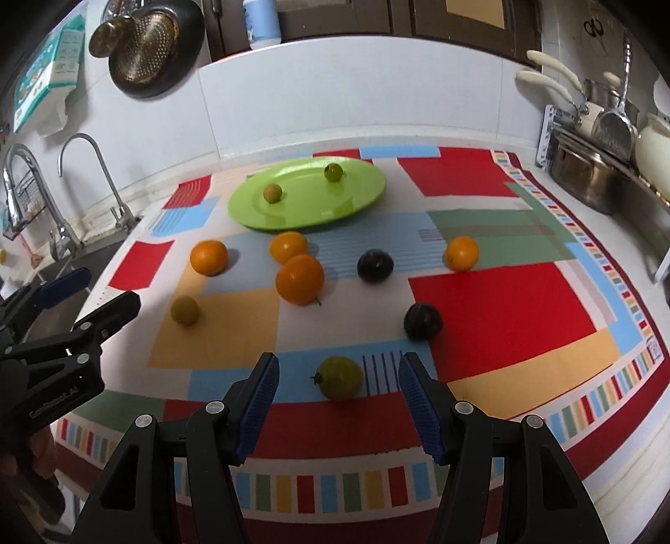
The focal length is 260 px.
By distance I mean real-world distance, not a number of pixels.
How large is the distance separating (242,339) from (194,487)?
6.27 inches

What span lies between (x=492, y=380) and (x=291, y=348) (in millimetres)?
148

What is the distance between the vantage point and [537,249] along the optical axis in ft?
0.773

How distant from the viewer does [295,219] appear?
28.5cm

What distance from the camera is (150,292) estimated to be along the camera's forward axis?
243 mm

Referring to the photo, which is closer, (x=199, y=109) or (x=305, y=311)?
(x=305, y=311)

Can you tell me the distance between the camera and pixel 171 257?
286 millimetres

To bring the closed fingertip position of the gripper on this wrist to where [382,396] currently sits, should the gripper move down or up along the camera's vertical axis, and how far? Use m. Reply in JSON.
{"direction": "down", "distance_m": 0.034}

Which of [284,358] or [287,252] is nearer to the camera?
[284,358]

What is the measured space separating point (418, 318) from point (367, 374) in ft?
0.168

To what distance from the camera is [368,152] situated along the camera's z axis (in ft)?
1.390

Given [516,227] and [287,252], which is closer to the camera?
[287,252]

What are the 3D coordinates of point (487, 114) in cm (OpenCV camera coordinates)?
(30.9, -36.1, 37.8)

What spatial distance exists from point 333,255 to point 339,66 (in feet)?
1.177

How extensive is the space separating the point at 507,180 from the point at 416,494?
1.571ft

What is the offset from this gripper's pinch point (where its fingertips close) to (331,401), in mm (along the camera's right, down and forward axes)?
(-6, 37, 26)

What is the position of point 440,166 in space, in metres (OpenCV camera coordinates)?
(0.178, -0.213, 0.391)

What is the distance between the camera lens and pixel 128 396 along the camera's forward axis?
156 mm

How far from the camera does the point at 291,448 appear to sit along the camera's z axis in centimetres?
13.5

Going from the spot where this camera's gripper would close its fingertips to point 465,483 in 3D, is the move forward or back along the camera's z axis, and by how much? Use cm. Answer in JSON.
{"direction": "back", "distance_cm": 8.6}

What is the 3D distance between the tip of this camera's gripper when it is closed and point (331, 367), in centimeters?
2.2

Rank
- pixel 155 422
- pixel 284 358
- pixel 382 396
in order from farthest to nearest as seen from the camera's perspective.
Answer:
pixel 284 358, pixel 382 396, pixel 155 422

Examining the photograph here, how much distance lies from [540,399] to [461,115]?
50.8 cm

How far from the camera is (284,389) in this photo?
6.41 inches

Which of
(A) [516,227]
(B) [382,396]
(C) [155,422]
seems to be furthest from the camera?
(A) [516,227]

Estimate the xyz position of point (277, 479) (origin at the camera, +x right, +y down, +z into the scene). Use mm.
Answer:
(-37, 115, 121)

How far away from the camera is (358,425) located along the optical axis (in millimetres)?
142
